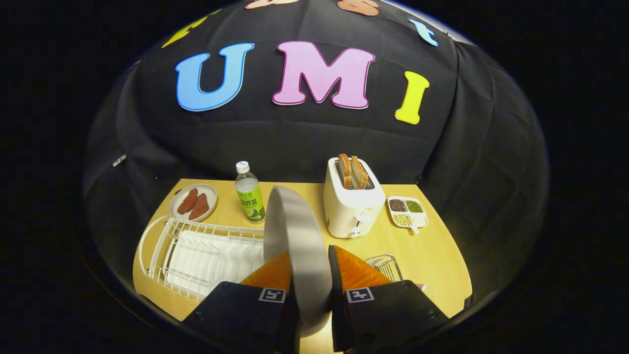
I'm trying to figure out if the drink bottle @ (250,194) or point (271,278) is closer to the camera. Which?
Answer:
point (271,278)
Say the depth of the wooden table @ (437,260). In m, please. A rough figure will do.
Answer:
0.34
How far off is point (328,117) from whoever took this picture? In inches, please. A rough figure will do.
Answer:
21
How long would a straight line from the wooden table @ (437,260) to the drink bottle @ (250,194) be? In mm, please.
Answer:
588
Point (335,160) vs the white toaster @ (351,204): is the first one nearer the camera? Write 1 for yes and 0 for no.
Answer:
0
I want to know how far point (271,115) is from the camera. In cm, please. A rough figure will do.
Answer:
48
